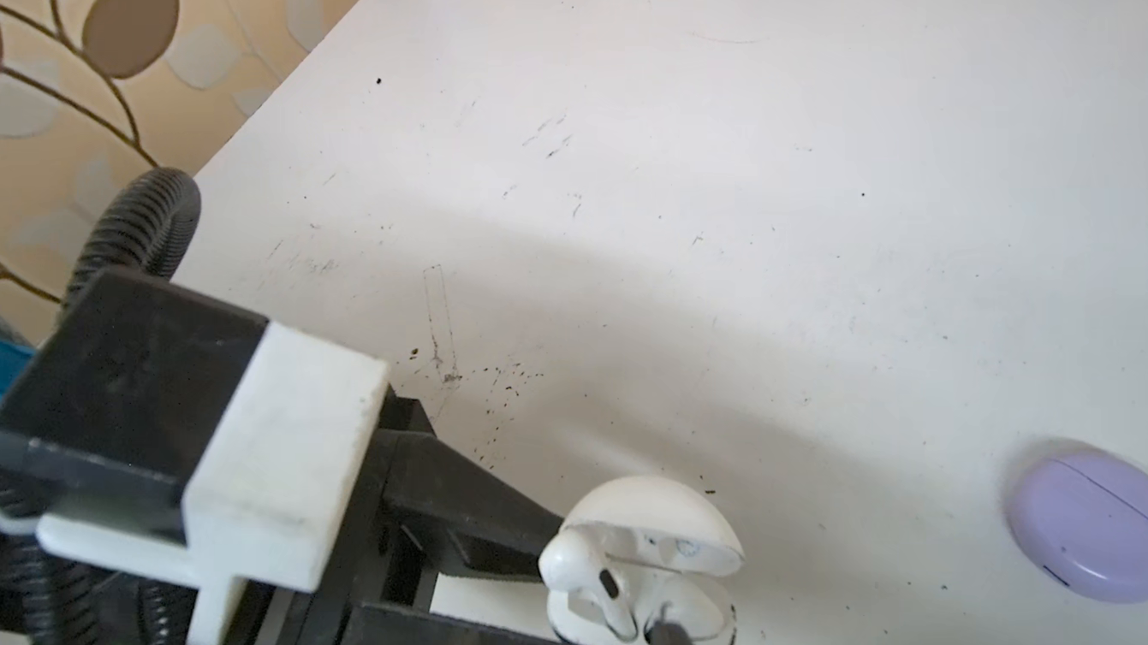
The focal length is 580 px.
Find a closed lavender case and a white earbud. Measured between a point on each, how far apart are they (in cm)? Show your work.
Closed lavender case: at (1094, 535), depth: about 20.4 cm
White earbud: at (589, 573), depth: about 14.1 cm
Difference in the image plane: about 18.3 cm
Depth difference = 20.4 - 14.1 = 6.3 cm
Straight-line distance = sqrt(difference in the image plane^2 + depth difference^2) = sqrt(18.3^2 + 6.3^2) = 19.4 cm
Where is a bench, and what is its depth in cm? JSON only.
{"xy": [788, 144], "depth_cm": 35.0}
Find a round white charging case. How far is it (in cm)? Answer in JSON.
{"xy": [690, 521], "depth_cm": 14.4}
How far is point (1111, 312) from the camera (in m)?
0.255
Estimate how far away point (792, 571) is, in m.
0.236
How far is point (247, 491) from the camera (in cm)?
8.2
